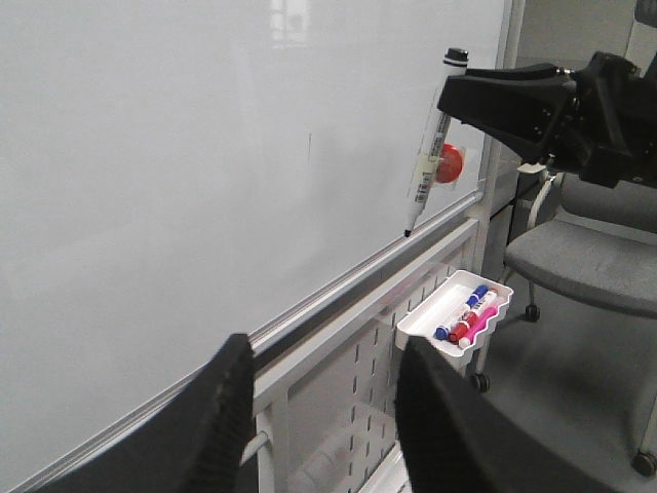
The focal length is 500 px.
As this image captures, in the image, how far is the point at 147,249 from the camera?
0.28 m

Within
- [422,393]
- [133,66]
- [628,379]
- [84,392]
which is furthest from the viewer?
[628,379]

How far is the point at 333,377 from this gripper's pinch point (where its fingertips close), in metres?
0.42

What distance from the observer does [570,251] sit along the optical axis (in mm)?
1480

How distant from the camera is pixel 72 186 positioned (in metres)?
0.24

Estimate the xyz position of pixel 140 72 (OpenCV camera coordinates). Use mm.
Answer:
(-93, -75, 251)

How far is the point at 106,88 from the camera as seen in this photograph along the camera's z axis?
0.783 feet

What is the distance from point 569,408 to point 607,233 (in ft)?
1.87

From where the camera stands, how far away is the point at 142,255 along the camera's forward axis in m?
0.28

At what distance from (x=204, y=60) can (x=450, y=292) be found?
54.0 centimetres

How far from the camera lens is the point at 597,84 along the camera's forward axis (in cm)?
29.9

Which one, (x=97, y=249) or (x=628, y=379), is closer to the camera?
(x=97, y=249)

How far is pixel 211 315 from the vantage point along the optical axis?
33.9cm

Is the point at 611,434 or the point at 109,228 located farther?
the point at 611,434

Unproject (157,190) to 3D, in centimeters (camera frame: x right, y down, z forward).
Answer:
(-9.4, -1.9, 27.7)

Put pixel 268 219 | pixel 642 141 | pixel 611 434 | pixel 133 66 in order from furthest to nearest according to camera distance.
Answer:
1. pixel 611 434
2. pixel 268 219
3. pixel 642 141
4. pixel 133 66

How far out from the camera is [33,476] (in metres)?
0.26

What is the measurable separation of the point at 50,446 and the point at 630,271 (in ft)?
4.78

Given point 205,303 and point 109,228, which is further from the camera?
point 205,303

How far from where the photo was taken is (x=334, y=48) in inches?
14.81

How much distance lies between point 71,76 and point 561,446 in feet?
4.95

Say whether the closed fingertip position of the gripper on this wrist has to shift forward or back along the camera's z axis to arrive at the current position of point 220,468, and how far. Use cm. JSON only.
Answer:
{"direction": "back", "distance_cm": 3.6}

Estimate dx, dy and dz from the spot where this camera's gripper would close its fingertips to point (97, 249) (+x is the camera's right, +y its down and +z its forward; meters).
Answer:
(-0.116, -0.021, 0.140)

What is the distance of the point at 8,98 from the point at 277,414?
31.7 cm

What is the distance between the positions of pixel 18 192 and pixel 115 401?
0.14 meters

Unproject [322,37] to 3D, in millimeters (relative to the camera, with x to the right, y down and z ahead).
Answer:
(-5, -134, 361)

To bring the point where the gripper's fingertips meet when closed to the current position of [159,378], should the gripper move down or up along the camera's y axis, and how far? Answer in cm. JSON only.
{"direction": "down", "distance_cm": 6.1}
